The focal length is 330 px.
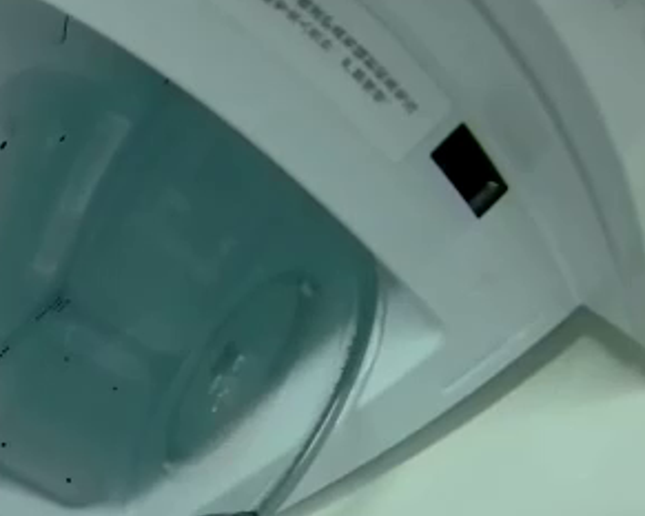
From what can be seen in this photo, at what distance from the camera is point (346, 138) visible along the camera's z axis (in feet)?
0.263

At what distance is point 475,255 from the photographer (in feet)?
0.313

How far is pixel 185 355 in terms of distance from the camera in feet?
1.182

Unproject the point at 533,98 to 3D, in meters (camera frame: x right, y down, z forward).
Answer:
(0.054, -0.043, 0.082)

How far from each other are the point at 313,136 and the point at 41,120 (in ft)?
0.626

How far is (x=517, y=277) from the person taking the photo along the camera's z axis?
0.328 ft

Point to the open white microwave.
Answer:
(579, 58)

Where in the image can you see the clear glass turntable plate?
(205, 324)

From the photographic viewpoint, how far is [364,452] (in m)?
0.129

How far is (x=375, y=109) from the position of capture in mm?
79

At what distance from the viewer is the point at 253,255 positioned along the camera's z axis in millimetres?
335

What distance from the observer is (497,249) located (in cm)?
9.5

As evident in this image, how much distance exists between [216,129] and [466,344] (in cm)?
27.7

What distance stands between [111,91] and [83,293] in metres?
0.229

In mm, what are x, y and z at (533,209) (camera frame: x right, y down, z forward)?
(59, -16, 93)
